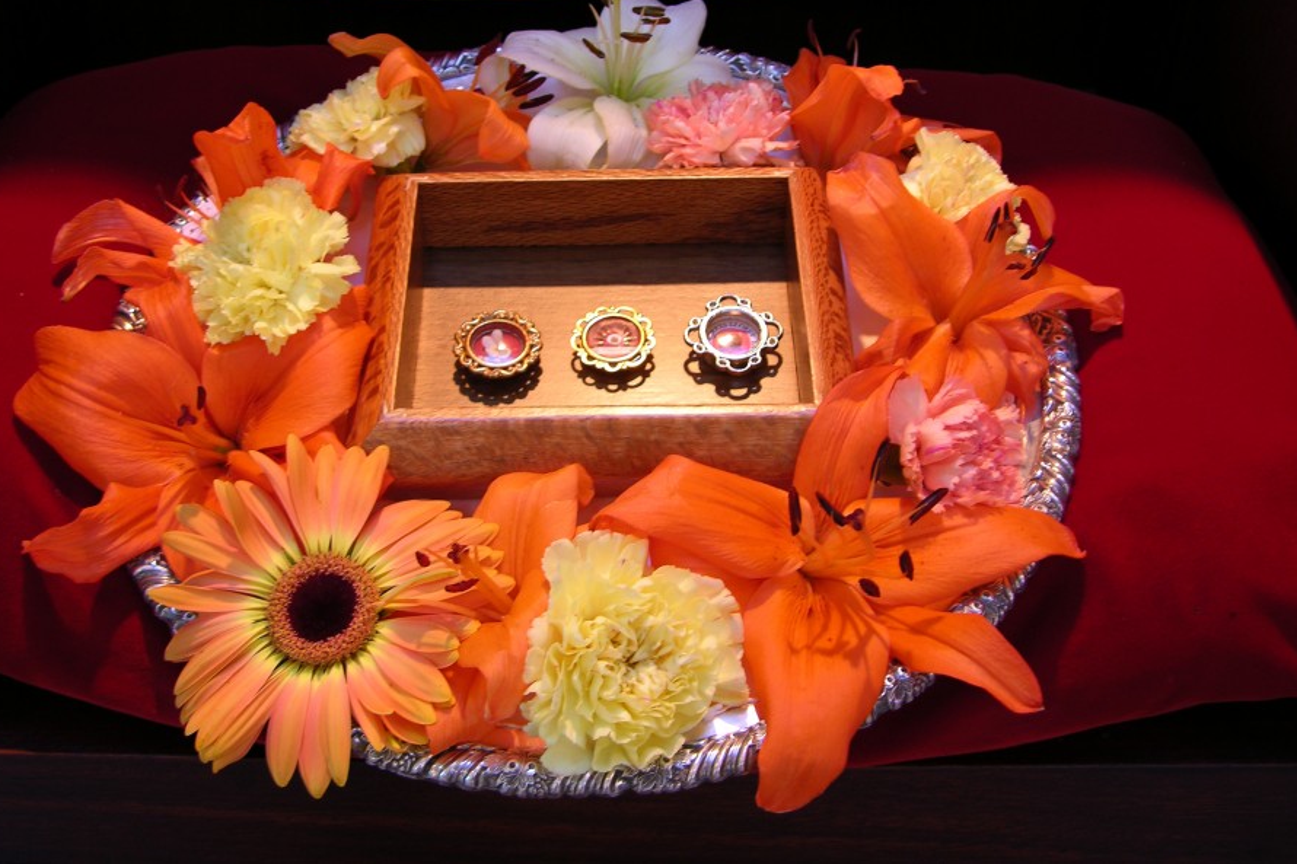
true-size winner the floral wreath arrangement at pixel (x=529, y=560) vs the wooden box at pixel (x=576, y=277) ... floral wreath arrangement
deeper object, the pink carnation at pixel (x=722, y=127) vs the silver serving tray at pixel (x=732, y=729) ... pink carnation
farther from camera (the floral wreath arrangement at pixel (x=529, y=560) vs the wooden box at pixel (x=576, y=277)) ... wooden box
